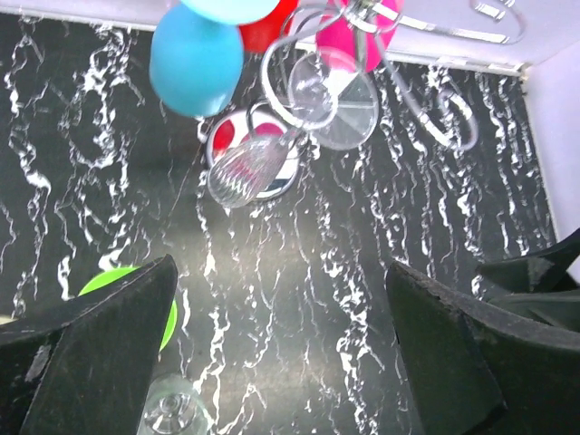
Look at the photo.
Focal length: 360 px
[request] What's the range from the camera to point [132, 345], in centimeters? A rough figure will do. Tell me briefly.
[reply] The estimated depth of point [132, 345] from the camera is 11 cm.
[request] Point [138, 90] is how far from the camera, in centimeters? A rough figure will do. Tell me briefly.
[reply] Point [138, 90] appears at a camera distance of 50 cm.
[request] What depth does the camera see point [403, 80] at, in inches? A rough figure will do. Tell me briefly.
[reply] Relative to the camera, point [403, 80] sits at a depth of 27 in.
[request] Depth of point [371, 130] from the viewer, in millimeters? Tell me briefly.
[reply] In camera coordinates, point [371, 130] has a depth of 213 mm.
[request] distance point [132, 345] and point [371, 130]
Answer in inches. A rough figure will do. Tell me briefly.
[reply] A straight line from point [132, 345] to point [371, 130] would be 7 in long.
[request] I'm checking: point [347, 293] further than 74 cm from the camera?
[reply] no
